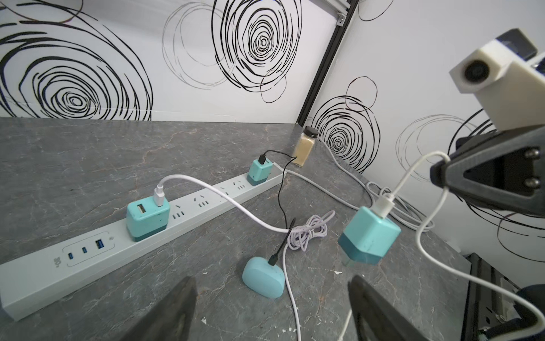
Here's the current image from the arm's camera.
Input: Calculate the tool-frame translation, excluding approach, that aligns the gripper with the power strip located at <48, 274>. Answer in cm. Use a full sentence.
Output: The sideways and vertical offset from the gripper's axis to the power strip located at <48, 274> is 22 cm left and 8 cm down.
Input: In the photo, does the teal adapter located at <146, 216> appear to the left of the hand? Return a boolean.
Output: true
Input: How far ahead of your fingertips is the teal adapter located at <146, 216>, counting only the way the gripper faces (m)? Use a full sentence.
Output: The approach depth from the fingertips to the teal adapter located at <146, 216> is about 0.11 m.
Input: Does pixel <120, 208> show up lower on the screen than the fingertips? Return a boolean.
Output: False.
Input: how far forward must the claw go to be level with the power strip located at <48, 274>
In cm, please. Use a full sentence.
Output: Only counting the approach direction, the power strip located at <48, 274> is forward of the fingertip plane by 6 cm.
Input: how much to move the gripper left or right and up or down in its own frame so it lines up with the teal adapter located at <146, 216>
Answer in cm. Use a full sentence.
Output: The sideways and vertical offset from the gripper's axis to the teal adapter located at <146, 216> is 14 cm left and 5 cm down.
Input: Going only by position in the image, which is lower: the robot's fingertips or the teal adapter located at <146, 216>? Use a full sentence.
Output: The robot's fingertips are lower in the image.
